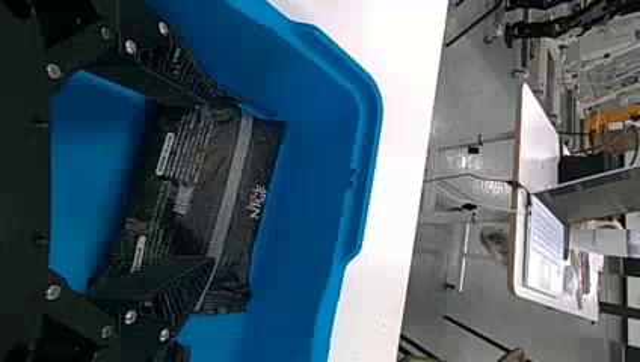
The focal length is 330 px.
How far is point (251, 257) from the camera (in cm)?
23.1
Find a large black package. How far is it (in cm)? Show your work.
Position in the image: (207, 159)
Opposite edges: (134, 184), (260, 221)
Apparent size = √((260 − 134)² + (221 − 184)²) = 131 px
Actual size ≈ 8.3 cm
Depth = focal length × actual size ÷ apparent size = 330 × 8.3 ÷ 131 = 20.9 cm
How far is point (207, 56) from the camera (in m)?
0.198
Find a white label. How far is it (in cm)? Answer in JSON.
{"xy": [169, 139], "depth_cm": 19.2}
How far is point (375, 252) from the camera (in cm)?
33.8
